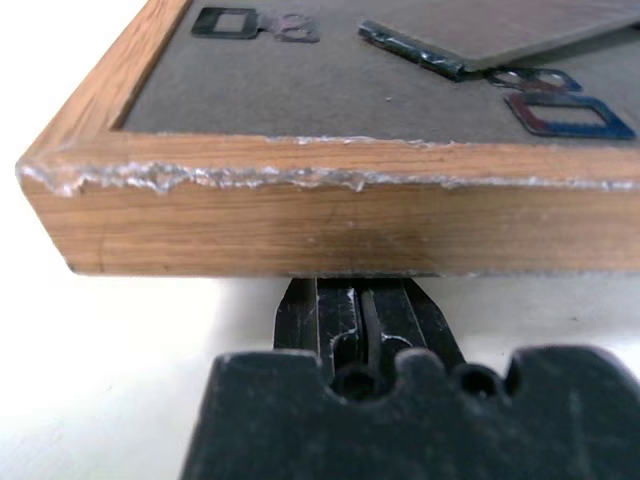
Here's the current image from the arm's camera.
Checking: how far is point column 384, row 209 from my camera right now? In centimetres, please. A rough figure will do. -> 7 cm
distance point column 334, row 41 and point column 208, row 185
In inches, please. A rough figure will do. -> 3 in
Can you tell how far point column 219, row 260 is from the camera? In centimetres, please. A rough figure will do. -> 8 cm
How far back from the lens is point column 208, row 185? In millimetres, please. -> 67 mm
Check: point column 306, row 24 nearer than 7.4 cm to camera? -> no
